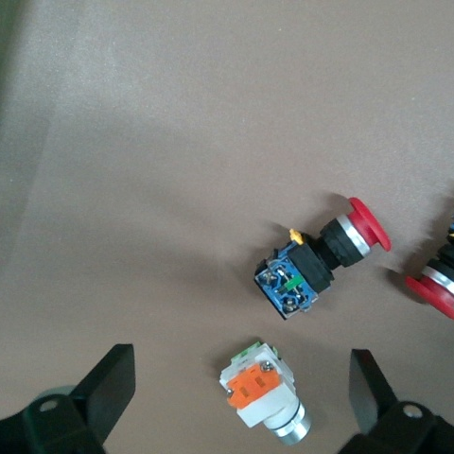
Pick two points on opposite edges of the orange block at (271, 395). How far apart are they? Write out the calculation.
Actual size ~ 4.1 cm
Edges: (240, 418), (293, 379)
Size in pixels = sqrt((293 - 240)**2 + (418 - 379)**2) = 66 px
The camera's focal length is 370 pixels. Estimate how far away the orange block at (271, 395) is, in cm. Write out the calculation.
Distance from the camera = focal length * actual size / size in pixels = 370 * 4.1 / 66 = 23.0 cm
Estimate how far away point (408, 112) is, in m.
0.223
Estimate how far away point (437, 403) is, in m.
0.257
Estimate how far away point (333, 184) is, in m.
0.231
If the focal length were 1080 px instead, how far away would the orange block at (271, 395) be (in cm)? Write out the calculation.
Distance from the camera = focal length * actual size / size in pixels = 1080 * 4.1 / 66 = 67.1 cm
